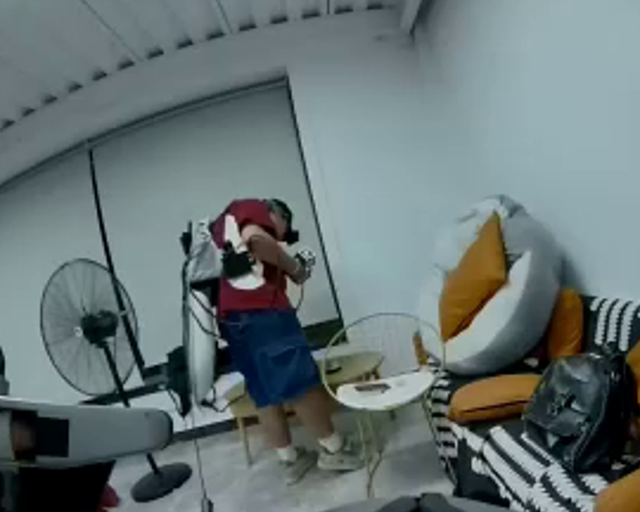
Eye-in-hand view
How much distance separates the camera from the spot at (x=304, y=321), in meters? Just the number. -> 2.80
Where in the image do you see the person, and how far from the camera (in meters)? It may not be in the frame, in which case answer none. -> (x=266, y=306), 1.59 meters
